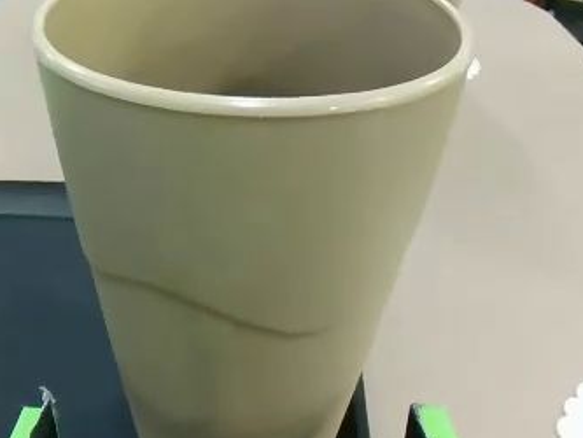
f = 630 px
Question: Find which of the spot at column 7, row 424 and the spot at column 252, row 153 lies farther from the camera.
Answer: The spot at column 7, row 424

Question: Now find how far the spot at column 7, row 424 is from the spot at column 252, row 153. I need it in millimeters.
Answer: About 179 mm

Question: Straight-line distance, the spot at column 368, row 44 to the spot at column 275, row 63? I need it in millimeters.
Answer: About 26 mm

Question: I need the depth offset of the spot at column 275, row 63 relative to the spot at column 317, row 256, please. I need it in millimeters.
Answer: About 57 mm

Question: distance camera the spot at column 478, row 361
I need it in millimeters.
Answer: About 261 mm

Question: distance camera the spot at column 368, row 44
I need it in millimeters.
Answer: About 152 mm

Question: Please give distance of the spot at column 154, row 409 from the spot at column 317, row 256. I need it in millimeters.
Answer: About 75 mm

